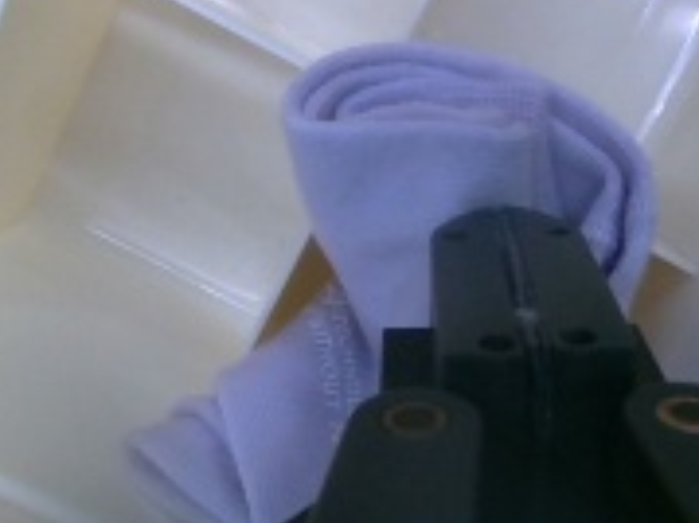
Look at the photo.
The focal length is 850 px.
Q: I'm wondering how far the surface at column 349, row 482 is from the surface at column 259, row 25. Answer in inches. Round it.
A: Straight line: 5 in.
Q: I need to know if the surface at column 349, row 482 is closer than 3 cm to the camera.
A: no
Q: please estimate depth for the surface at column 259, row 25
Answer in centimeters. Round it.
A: 17 cm or so.
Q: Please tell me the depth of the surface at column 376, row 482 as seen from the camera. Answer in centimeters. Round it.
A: 6 cm or so.
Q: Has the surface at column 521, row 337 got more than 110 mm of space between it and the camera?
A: no
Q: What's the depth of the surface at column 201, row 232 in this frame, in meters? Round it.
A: Roughly 0.19 m from the viewpoint.
